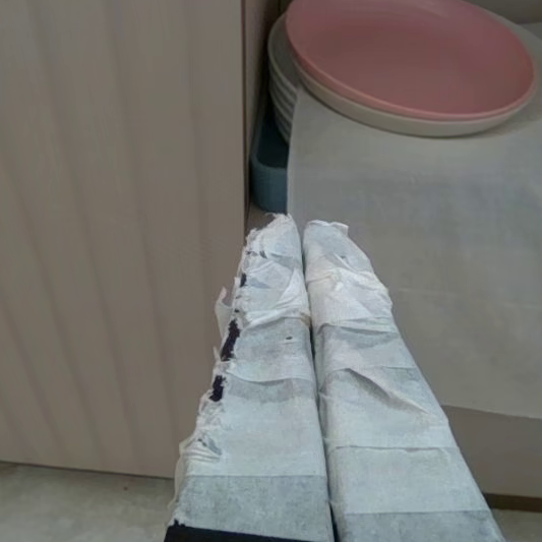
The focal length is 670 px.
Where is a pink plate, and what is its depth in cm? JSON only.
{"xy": [404, 48], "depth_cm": 56.9}
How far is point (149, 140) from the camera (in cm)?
44.3
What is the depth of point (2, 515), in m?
0.788
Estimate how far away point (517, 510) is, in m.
0.788
